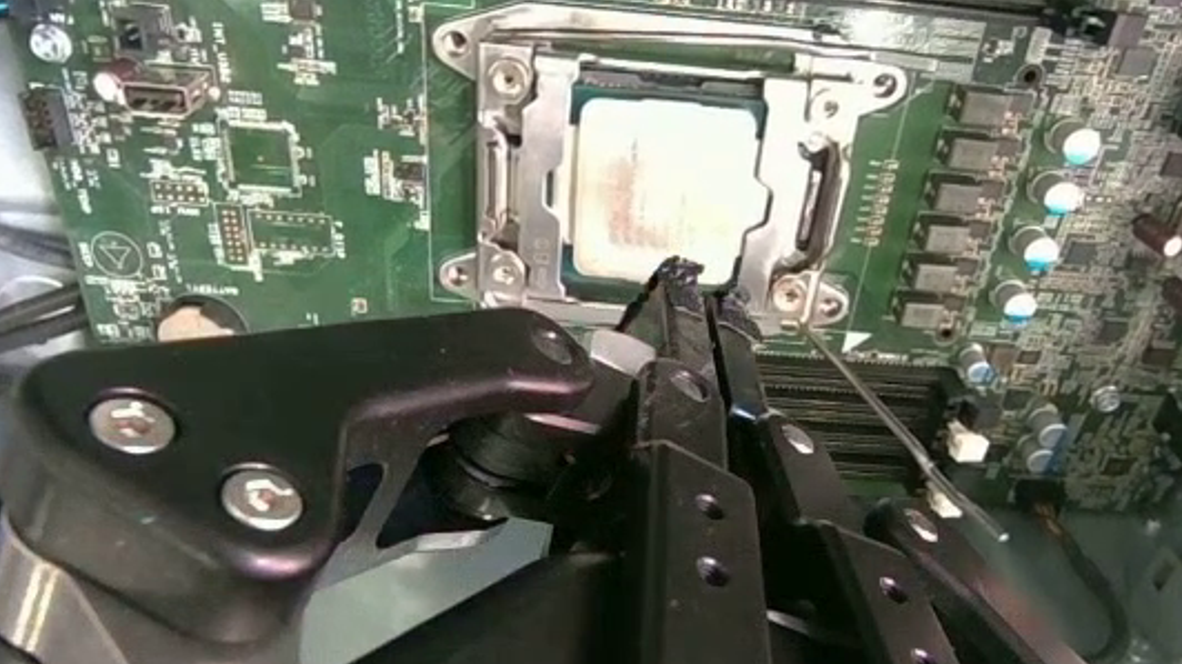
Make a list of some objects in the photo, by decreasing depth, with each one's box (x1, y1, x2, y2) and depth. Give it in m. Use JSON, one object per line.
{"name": "cylindrical capacitor", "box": [1026, 404, 1069, 446], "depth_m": 0.238}
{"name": "cylindrical capacitor", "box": [955, 344, 995, 386], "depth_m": 0.224}
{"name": "cylindrical capacitor", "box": [993, 280, 1038, 324], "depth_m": 0.214}
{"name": "cylindrical capacitor", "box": [1011, 227, 1060, 273], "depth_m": 0.205}
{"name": "cylindrical capacitor", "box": [1029, 171, 1084, 215], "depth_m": 0.199}
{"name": "cylindrical capacitor", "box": [1046, 118, 1104, 167], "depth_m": 0.191}
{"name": "cylindrical capacitor", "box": [91, 58, 140, 104], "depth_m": 0.182}

